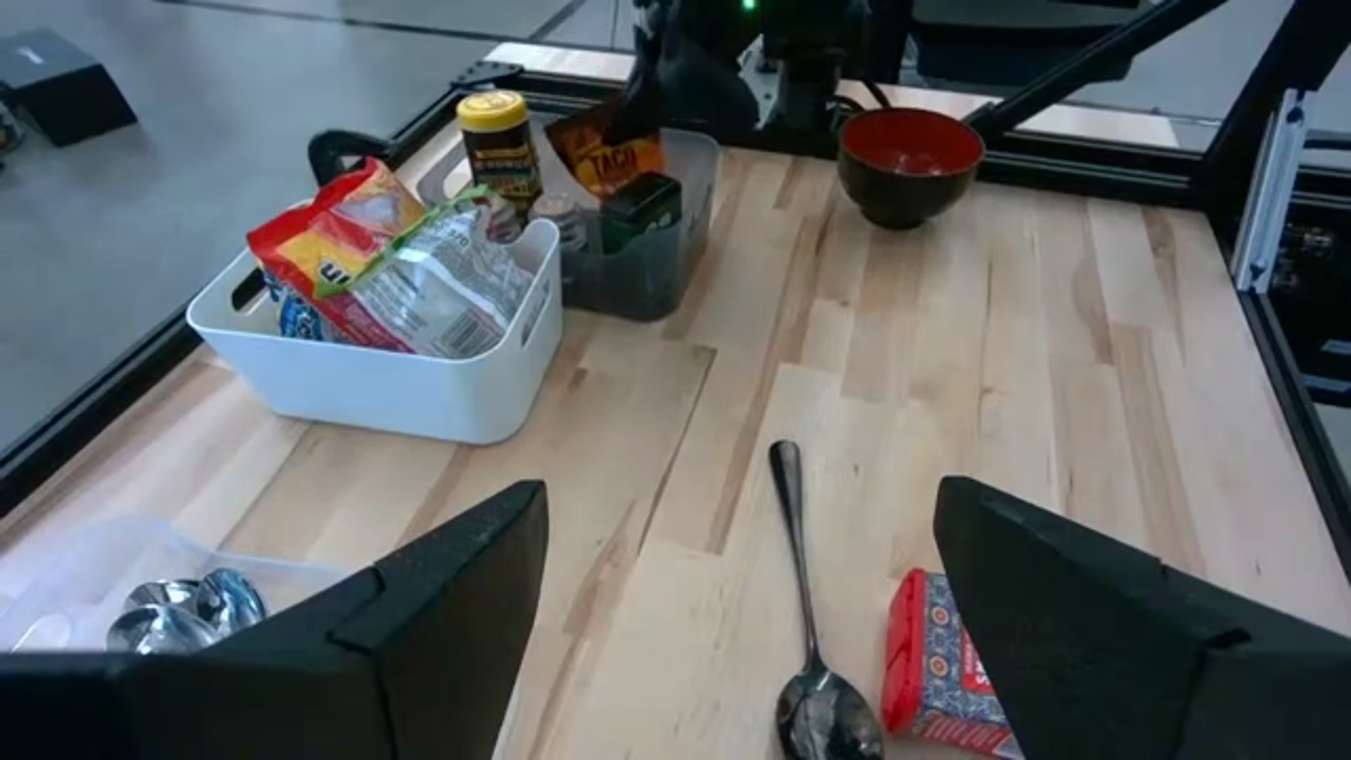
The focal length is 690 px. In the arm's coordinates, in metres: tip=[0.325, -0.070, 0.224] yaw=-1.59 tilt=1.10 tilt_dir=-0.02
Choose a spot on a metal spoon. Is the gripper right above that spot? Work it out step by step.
Metal spoon: pixel (828, 725)
Going straight down, the gripper lands: below the image
Error right in the image ≈ 0.054 m
Error up in the image ≈ 0.035 m
Image right, in the arm's axes = (cos(yaw), sin(yaw)) = (cos(-1.59), sin(-1.59)) = (-0.019, -1.000)
Image up, in the arm's axes = (-sin(yaw), cos(yaw)) = (1.000, -0.019)
Move = error right × image right + error up × image up = 0.054 × (-0.019, -1.000) + 0.035 × (1.000, -0.019) = (0.034, -0.055) m
Goal = tip + move = (0.325, -0.070) + (0.034, -0.055) = (0.359, -0.125) m
Length of the move = √(0.034² + (-0.055)²) = 0.065 m
Lined up (within 0.02 m)? 0.065 ≥ 0.02, so no
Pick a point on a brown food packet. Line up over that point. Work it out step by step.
Brown food packet: pixel (602, 165)
Going straight down, the gripper lands: below the image
Error right in the image ≈ -0.068 m
Error up in the image ≈ 0.396 m
Image right, in the arm's axes = (cos(yaw), sin(yaw)) = (cos(-1.59), sin(-1.59)) = (-0.019, -1.000)
Image up, in the arm's axes = (-sin(yaw), cos(yaw)) = (1.000, -0.019)
Move = error right × image right + error up × image up = -0.068 × (-0.019, -1.000) + 0.396 × (1.000, -0.019) = (0.397, 0.060) m
Goal = tip + move = (0.325, -0.070) + (0.397, 0.060) = (0.722, -0.010) m
Length of the move = √(0.397² + 0.060²) = 0.402 m
Lined up before moving (within 0.02 m)? 0.402 ≥ 0.02, so no
